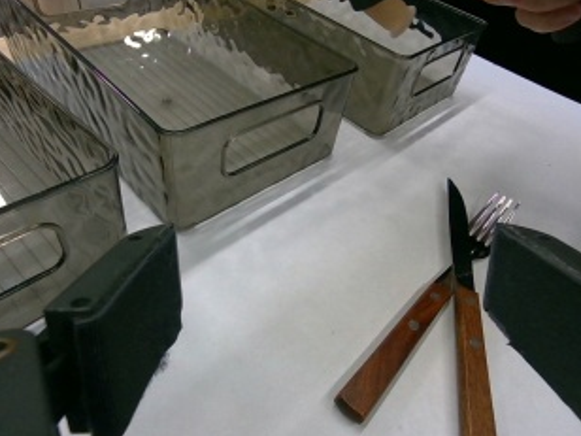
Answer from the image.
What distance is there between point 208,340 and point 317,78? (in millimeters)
207 millimeters
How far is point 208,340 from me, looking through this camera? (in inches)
8.4 inches
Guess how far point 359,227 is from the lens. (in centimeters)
28.4 centimeters
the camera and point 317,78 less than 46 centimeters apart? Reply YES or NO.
YES
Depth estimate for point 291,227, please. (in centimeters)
27.5 centimeters
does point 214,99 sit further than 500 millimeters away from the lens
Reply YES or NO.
NO
